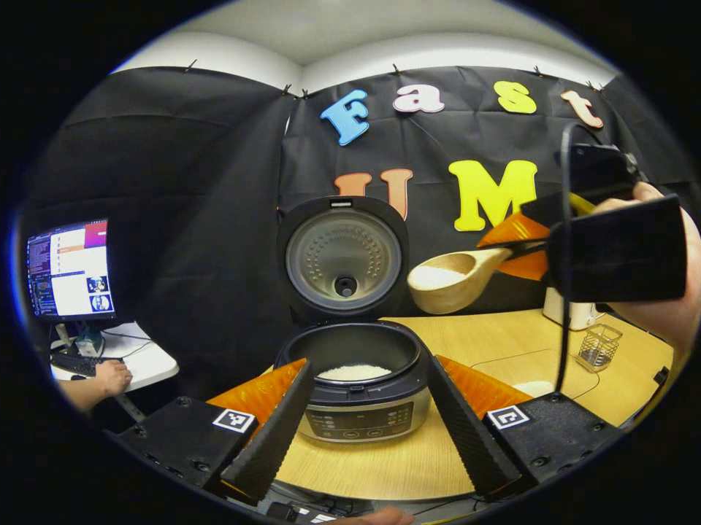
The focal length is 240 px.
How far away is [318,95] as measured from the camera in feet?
2.885

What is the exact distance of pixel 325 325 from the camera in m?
0.367

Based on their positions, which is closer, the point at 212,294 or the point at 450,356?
the point at 450,356

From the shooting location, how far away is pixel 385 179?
2.609 ft

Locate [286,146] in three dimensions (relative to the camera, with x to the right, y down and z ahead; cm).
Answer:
(-30.8, -60.6, 92.0)

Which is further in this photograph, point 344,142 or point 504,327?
point 344,142

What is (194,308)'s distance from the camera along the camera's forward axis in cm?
69.7

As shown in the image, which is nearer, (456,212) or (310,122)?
(456,212)

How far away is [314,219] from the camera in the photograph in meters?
0.337

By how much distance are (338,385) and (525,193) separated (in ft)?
2.627

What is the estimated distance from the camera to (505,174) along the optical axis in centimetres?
59.6

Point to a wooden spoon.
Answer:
(451,278)

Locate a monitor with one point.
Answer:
(71, 267)

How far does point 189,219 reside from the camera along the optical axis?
68.2 cm

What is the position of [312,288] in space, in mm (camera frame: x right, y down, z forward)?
(-66, 50, 389)

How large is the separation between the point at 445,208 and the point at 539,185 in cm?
36.6

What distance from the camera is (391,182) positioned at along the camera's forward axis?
78.7 centimetres

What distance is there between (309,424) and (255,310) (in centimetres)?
73.9

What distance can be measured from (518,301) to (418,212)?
20.29 inches

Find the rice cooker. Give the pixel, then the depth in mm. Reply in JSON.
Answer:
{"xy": [360, 386], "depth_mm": 211}
